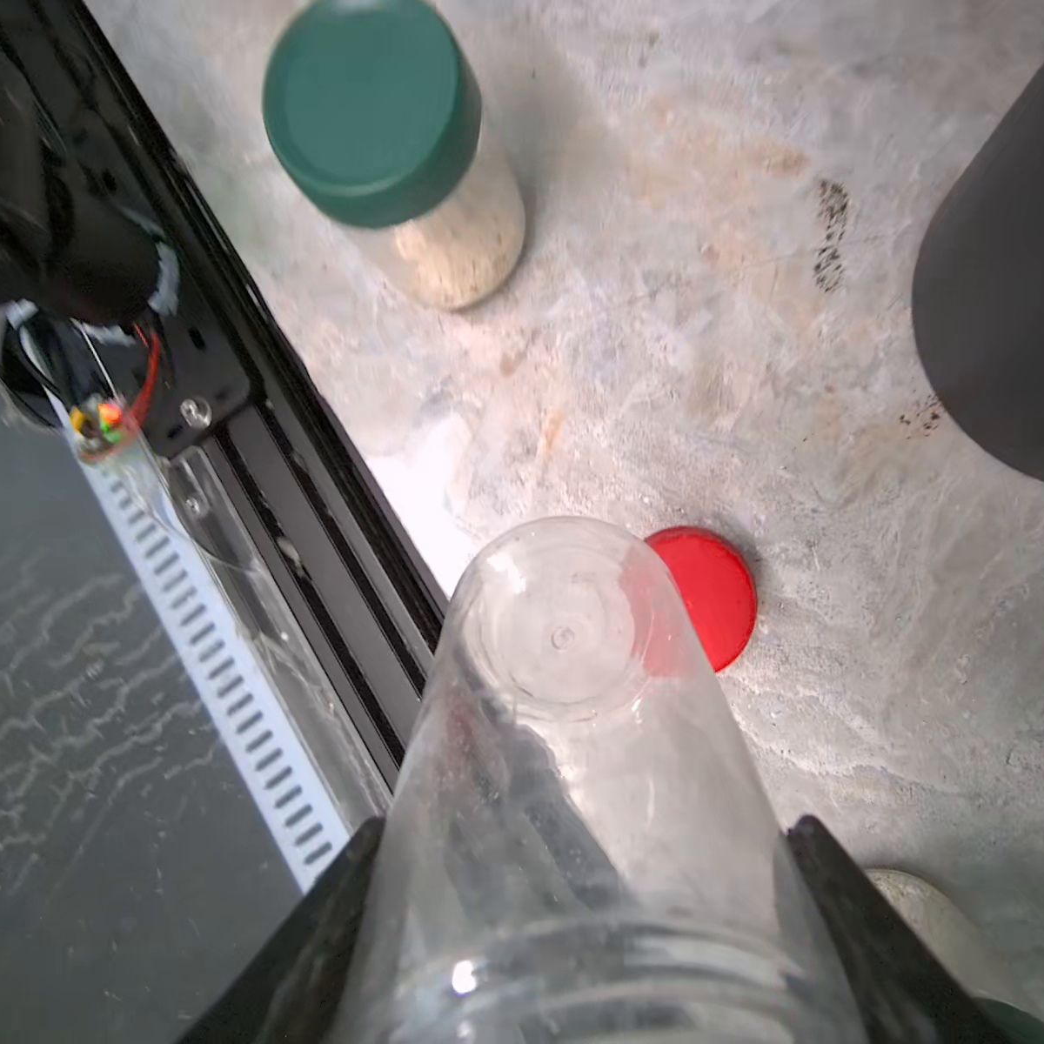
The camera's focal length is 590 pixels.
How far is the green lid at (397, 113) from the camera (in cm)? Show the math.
Actual size ≈ 8.5 cm
Edges: (264, 113), (479, 113)
Size in the image = 479 - 264 = 215 px
Depth = focal length × actual size / size in the image = 590 × 8.5 / 215 = 23.3 cm
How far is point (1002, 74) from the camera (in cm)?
30.8
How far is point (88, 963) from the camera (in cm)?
33.2
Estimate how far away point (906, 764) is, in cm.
29.5
